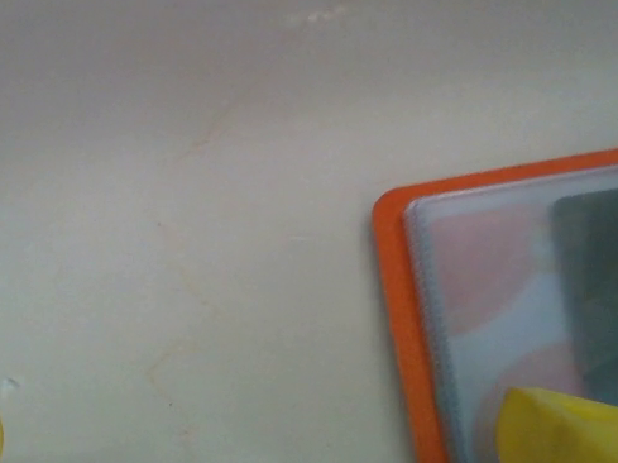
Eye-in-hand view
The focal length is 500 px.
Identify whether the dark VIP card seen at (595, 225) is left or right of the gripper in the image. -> right
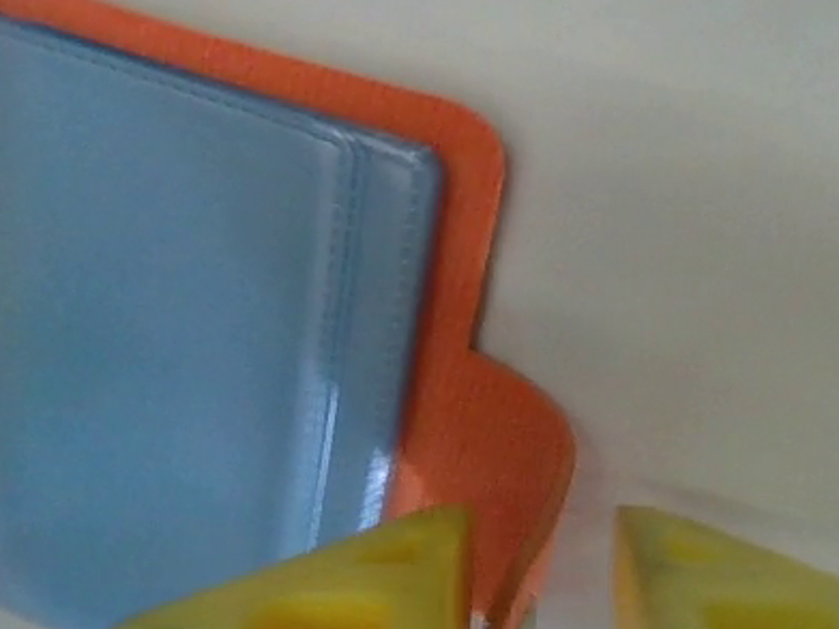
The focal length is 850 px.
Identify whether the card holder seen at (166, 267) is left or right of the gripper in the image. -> left
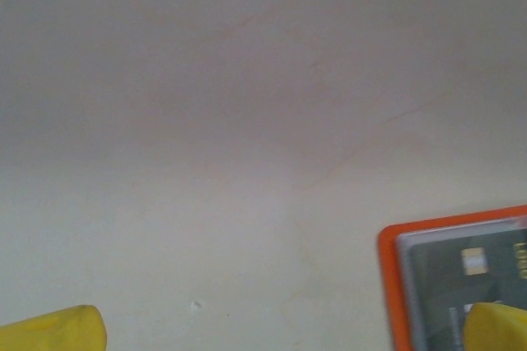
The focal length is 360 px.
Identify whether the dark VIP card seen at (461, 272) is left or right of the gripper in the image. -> right
